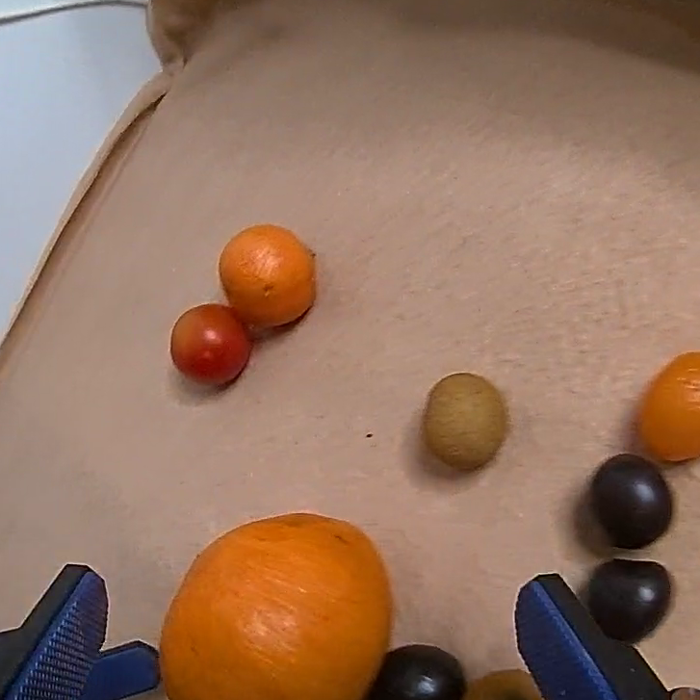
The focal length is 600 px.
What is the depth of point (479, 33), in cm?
19.3
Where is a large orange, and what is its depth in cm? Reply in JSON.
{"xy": [277, 625], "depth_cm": 12.9}
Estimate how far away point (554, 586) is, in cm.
10.0
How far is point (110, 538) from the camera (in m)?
0.242
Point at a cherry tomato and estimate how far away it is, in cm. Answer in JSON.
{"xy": [213, 342], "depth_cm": 20.9}
